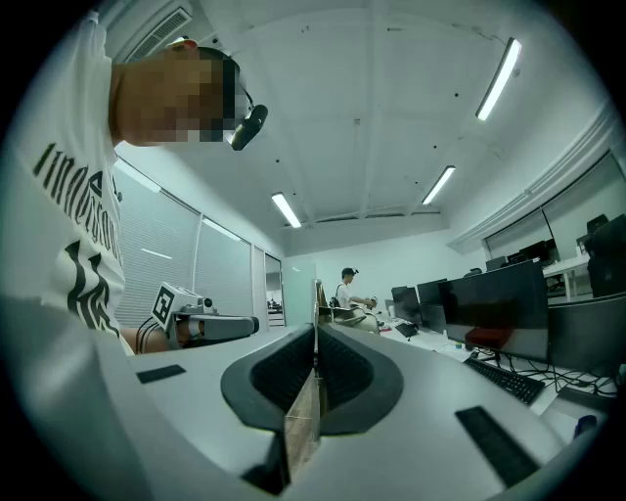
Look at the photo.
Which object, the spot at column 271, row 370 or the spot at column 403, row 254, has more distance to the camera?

spot at column 403, row 254

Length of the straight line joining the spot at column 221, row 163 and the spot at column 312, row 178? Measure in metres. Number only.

1.79

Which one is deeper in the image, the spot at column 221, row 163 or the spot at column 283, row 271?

spot at column 283, row 271

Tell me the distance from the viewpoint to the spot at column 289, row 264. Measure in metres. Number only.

4.09

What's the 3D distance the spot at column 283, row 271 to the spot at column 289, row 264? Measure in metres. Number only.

0.25

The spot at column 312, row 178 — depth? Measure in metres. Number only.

2.95

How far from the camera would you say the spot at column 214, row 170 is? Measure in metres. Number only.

1.91

